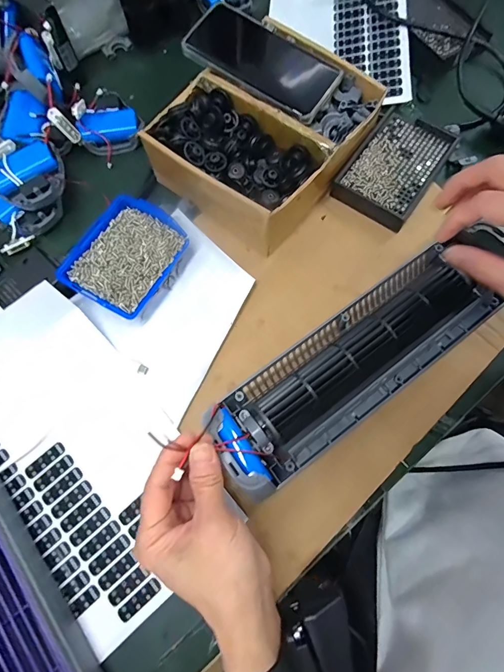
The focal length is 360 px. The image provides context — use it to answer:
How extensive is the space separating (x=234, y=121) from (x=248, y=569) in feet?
1.366

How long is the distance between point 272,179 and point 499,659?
0.399m

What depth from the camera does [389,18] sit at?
1.536 ft

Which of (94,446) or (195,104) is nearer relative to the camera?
(94,446)

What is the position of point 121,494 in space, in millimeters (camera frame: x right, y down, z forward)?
(-117, 142, 329)

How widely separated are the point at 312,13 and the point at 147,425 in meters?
0.571

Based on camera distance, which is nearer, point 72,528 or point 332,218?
point 72,528

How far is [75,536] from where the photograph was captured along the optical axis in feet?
1.057

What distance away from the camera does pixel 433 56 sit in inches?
17.91

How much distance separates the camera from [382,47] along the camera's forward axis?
467 millimetres

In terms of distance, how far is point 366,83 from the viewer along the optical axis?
0.379m

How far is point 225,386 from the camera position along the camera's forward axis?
356 millimetres

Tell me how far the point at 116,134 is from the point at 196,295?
8.66 inches

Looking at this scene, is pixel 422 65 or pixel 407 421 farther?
pixel 422 65

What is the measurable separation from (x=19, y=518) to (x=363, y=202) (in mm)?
450

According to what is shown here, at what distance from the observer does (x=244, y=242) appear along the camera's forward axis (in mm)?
402

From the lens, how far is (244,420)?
0.301 metres

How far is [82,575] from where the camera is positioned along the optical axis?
0.313 m

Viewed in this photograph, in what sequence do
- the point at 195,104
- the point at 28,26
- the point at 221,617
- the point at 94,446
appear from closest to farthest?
the point at 221,617
the point at 94,446
the point at 195,104
the point at 28,26

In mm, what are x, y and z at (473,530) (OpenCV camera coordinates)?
(160, 140, 257)

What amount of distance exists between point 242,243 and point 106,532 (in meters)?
0.310

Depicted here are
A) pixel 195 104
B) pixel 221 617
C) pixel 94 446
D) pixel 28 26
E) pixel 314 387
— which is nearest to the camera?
pixel 221 617

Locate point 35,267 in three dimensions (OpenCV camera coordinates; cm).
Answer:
(-21.5, -6.8, 36.9)
